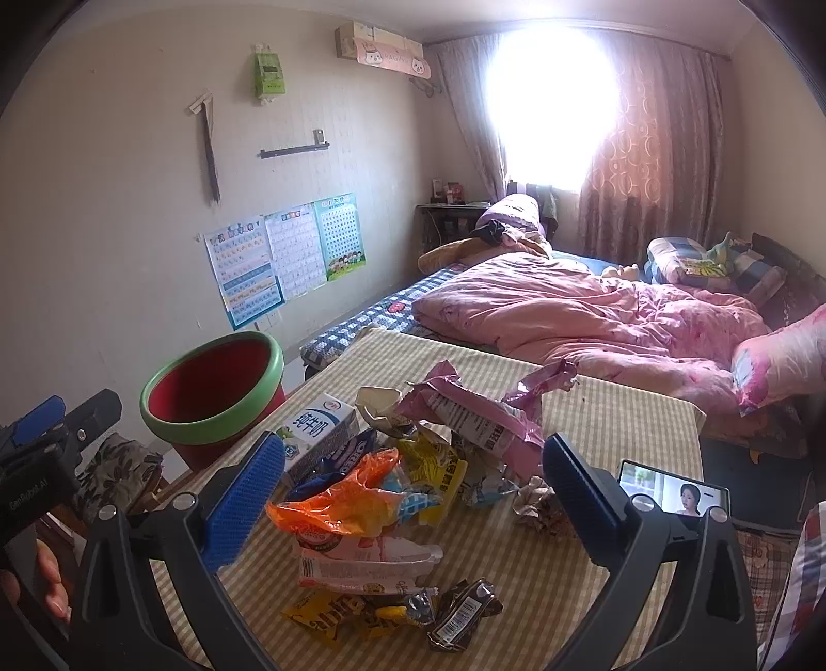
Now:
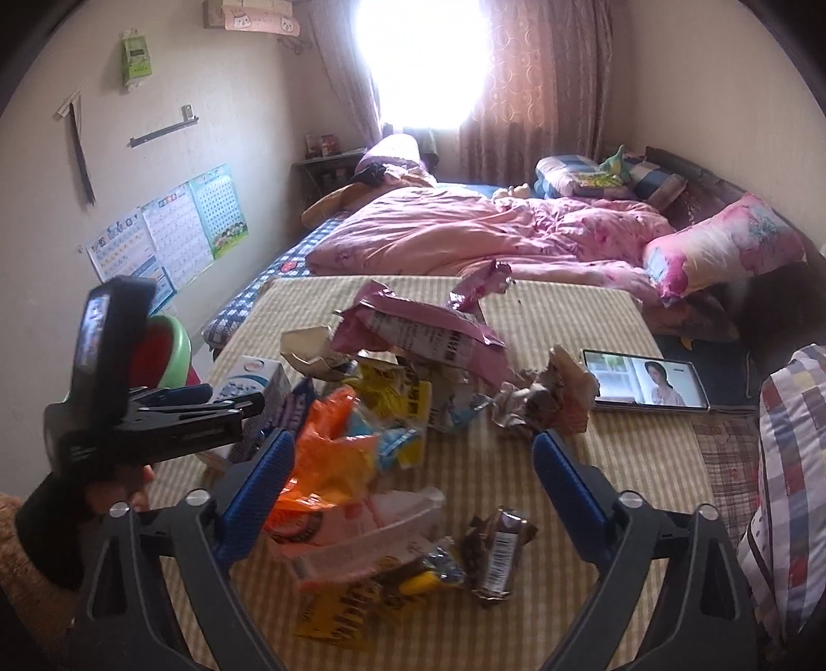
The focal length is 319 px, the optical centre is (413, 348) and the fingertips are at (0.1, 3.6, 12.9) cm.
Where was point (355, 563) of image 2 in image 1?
[351, 580]
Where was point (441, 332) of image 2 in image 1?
[487, 423]
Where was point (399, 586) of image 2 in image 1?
[376, 609]
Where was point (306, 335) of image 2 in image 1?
[381, 393]
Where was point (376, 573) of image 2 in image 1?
[363, 592]
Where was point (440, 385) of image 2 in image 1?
[478, 466]
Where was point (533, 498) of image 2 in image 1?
[521, 581]
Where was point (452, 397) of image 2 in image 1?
[484, 478]
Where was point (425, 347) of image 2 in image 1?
[471, 432]
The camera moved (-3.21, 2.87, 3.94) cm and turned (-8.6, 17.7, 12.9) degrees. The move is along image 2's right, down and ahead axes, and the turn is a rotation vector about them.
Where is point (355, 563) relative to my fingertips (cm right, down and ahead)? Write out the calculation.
Same point in image 1: (351, 580)
Lens distortion: too large to triangulate
Depth by eye ≈ 13.8 cm
Right of the camera ≈ -3.0 cm
Down from the camera ≈ 11.4 cm
From the fingertips = (right, down, depth) − fingertips = (-3.0, 11.4, 13.8) − (0.1, 3.6, 12.9) = (-3.1, 7.8, 0.9) cm
Between the fingers? no
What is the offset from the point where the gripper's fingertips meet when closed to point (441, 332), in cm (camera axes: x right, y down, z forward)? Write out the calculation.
Same point in image 1: (487, 423)
Lens distortion: too large to triangulate
Depth by eye ≈ 23.4 cm
Right of the camera = (x − centre x) × depth ÷ focal length = (441 − 413) × 23.4 ÷ 319 = 2.1 cm
Down from the camera = (y − centre y) × depth ÷ focal length = (332 − 348) × 23.4 ÷ 319 = -1.2 cm
From the fingertips = (right, down, depth) − fingertips = (2.1, -1.2, 23.4) − (0.1, 3.6, 12.9) = (2.0, -4.8, 10.5) cm
Between the fingers? no
